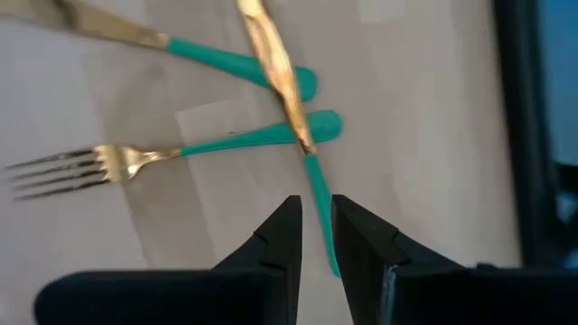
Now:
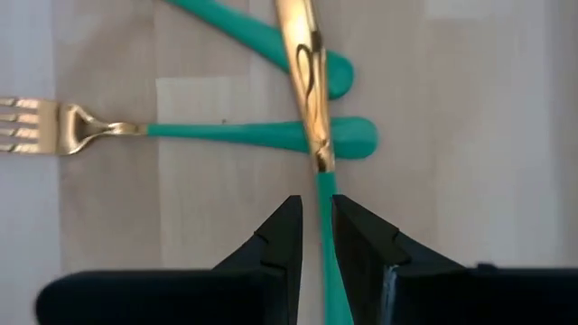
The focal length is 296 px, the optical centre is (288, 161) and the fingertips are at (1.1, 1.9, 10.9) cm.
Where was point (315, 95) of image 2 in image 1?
[292, 100]
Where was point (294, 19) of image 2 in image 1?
[267, 49]
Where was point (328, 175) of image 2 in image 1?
[312, 158]
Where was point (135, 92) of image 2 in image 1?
[162, 125]
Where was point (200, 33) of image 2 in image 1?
[198, 72]
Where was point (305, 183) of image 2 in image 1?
[297, 166]
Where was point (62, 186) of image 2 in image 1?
[130, 203]
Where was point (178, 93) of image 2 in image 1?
[194, 119]
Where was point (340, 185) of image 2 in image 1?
[322, 161]
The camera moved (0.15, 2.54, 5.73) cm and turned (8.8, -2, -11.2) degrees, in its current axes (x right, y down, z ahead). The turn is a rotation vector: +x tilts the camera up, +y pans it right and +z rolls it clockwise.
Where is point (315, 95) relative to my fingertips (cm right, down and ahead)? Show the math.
Match in image 1: (292, 100)
Lens distortion: small
Without the rotation = (292, 100) rotated by (-8.8, 2, 11.2) degrees = (309, 149)
Disparity in y = 149 - 95 = 54 px
Pixels from centre = 149 - 161 = -12 px
Depth = (focal length · move down - pixels from centre · move ahead) / disparity = (296 · 2.54 - (-12) · 5.73) / 54 = (751.84 - (-68.76)) / 54 = 820.6 / 54 = 15.2 cm
Right of the camera = (x - centre x) · depth / focal length = (315 - 288) · 15.2 / 296 = 1.4 cm
Down from the camera = (y - centre y) · depth / focal length = (95 - 161) · 15.2 / 296 = -3.4 cm
From the fingertips = (right, down, depth) - fingertips = (1.4, -3.4, 15.2) - (1.1, 1.9, 10.9) = (0.3, -5.3, 4.3) cm
Between the fingers? no
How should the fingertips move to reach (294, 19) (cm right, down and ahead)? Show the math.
Match in image 1: (267, 49)
Lens distortion: small
Without the rotation = (267, 49) rotated by (-8.8, 2, 11.2) degrees = (295, 97)
Disparity in y = 97 - 19 = 78 px
Pixels from centre = 97 - 161 = -64 px
Depth = (focal length · move down - pixels from centre · move ahead) / disparity = (296 · 2.54 - (-64) · 5.73) / 78 = (751.84 - (-366.72)) / 78 = 1118.56 / 78 = 14.3 cm
Right of the camera = (x - centre x) · depth / focal length = (294 - 288) · 14.3 / 296 = 0.3 cm
Down from the camera = (y - centre y) · depth / focal length = (19 - 161) · 14.3 / 296 = -6.9 cm
From the fingertips = (right, down, depth) - fingertips = (0.3, -6.9, 14.3) - (1.1, 1.9, 10.9) = (-0.8, -8.8, 3.4) cm
Between the fingers? no
